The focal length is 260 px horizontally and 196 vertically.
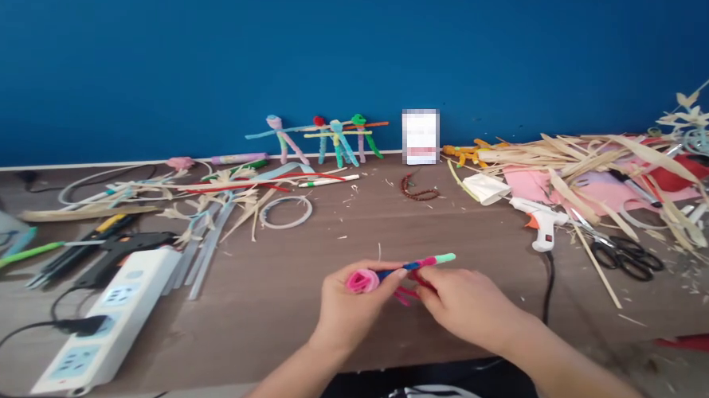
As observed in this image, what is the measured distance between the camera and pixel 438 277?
0.269 meters

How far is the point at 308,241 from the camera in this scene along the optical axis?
465 millimetres

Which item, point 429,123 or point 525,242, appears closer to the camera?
point 525,242

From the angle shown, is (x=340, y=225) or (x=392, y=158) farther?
(x=392, y=158)

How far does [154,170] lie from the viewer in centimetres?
64.6

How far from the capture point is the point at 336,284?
0.281 metres

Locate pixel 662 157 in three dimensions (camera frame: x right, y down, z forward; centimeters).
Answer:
(59.2, -10.2, 37.1)

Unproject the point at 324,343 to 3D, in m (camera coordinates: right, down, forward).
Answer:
(-0.021, 0.170, 0.263)

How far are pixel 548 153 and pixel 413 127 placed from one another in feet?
1.047

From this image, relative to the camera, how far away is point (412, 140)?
0.496 m

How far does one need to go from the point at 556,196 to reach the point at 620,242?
137 mm

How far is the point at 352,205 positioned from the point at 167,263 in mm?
284

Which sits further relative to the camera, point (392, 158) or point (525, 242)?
point (392, 158)

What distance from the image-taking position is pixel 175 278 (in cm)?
46.4

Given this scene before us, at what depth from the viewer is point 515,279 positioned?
14.02 inches

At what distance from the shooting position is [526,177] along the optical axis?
471mm

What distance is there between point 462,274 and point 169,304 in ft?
1.328

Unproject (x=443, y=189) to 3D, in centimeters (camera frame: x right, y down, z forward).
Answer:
(17.9, -2.5, 49.0)

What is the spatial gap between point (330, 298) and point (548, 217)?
372 millimetres

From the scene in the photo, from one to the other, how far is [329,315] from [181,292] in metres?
0.281

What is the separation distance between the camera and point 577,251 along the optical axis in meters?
0.363
